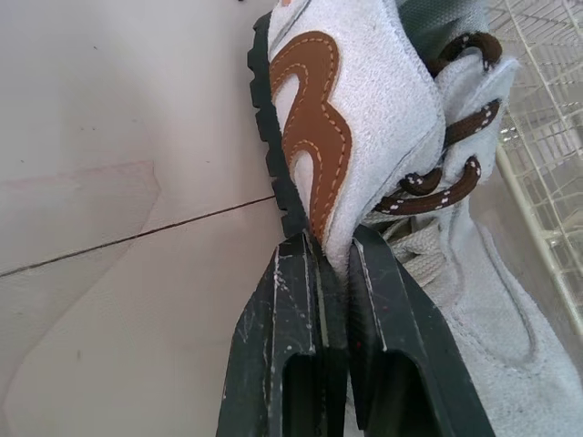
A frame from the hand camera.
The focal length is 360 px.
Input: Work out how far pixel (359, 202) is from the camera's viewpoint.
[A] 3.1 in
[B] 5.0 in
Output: A
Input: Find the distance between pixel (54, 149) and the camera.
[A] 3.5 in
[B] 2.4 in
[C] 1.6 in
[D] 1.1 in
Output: A
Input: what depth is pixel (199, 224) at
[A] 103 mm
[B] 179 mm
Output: A
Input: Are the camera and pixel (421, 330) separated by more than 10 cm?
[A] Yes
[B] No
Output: B
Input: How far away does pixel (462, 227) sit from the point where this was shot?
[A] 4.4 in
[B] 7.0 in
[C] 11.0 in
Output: A
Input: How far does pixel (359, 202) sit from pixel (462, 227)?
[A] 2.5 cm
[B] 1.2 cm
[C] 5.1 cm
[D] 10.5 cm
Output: C
